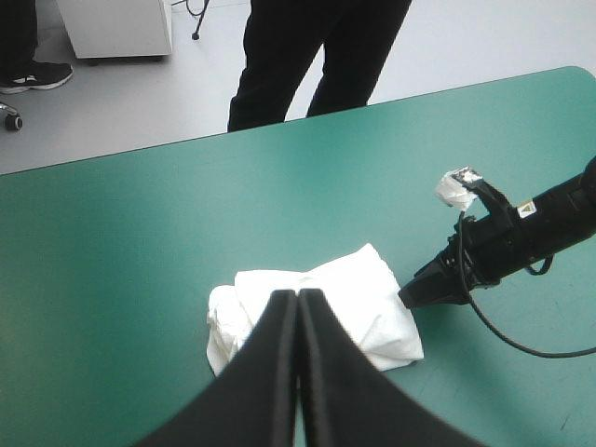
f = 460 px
<question>Quick one: depth of the T-shirt near (x=363, y=289)?</question>
<answer>It's 57.0 centimeters away.</answer>
<question>Can you tell how far the point at (x=23, y=113) is from the camera?</question>
<answer>Around 177.6 centimeters.</answer>
<question>Please determine how far apart the T-shirt near (x=363, y=289) and the point at (x=264, y=114) are.</question>
<answer>Roughly 65.8 centimeters.</answer>
<question>Calculate the distance from the point at (x=23, y=113) to the point at (x=490, y=51).</question>
<answer>~197.2 centimeters</answer>
<question>Along the viewing direction, how far away is the point at (x=490, y=51)?</question>
<answer>Around 209.7 centimeters.</answer>
